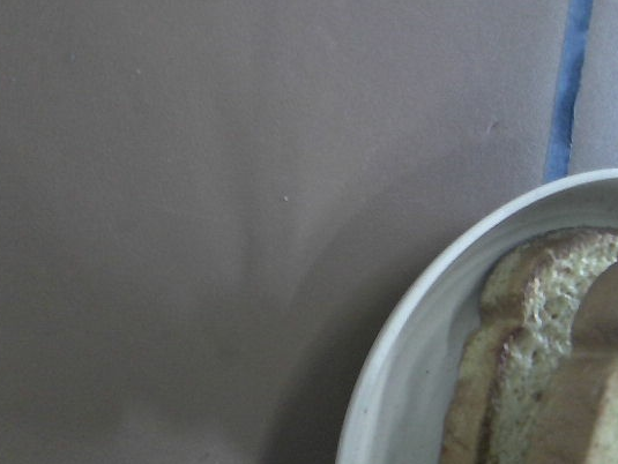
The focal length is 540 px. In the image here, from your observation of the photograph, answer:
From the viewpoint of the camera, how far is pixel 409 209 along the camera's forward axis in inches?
6.80

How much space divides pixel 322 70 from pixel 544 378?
0.11m

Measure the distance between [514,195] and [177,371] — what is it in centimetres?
12.4

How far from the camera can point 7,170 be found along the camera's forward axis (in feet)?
0.44

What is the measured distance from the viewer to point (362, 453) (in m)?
0.16

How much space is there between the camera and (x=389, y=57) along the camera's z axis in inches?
6.58

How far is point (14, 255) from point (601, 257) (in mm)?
164

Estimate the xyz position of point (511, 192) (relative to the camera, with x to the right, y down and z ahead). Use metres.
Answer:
(0.069, -0.014, 0.185)

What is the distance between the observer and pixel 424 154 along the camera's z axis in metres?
0.17

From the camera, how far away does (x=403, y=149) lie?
0.17 metres

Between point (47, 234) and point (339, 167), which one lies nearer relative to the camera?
point (47, 234)

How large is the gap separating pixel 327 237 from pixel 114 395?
7.5 centimetres

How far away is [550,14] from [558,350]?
0.374 feet

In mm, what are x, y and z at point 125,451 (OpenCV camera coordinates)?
(-51, 61, 149)

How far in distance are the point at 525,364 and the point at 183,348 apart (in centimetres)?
9.6

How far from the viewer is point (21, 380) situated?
140mm

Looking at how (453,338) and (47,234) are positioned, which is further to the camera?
(453,338)

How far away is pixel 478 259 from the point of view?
16.7cm

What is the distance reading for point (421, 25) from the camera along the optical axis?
0.557ft

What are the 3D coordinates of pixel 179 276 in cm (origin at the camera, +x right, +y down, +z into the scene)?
(-3.6, 1.3, 15.1)
